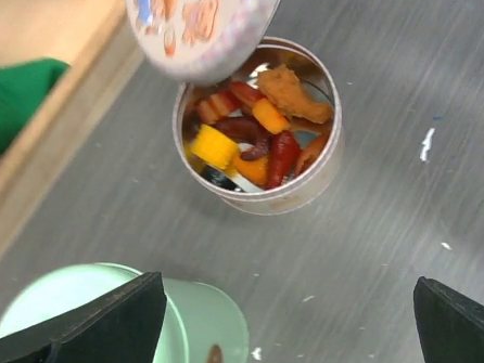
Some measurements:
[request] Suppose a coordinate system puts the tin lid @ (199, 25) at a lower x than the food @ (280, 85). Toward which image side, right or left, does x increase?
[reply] Right
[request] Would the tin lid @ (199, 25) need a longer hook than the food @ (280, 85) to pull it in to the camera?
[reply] No
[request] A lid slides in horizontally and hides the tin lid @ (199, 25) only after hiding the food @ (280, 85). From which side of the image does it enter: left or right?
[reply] Right
